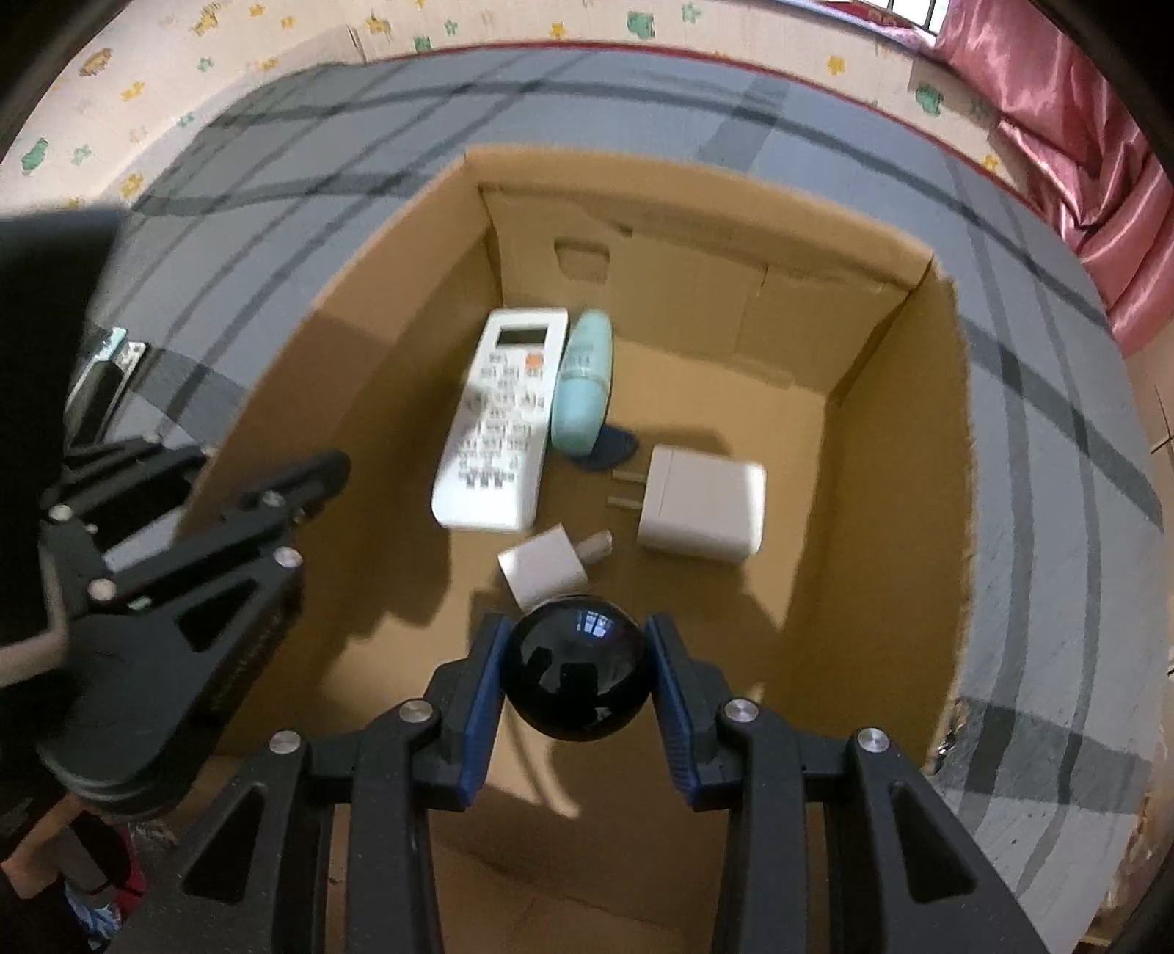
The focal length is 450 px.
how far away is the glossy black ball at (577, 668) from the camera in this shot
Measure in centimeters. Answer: 9.7 centimeters
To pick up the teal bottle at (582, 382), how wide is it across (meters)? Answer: 0.026 meters
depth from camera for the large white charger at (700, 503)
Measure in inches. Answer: 7.0 inches
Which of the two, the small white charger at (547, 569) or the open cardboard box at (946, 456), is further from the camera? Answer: the small white charger
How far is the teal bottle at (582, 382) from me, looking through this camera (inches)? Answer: 8.1 inches
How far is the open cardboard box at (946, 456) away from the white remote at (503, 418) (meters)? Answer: 0.181 meters
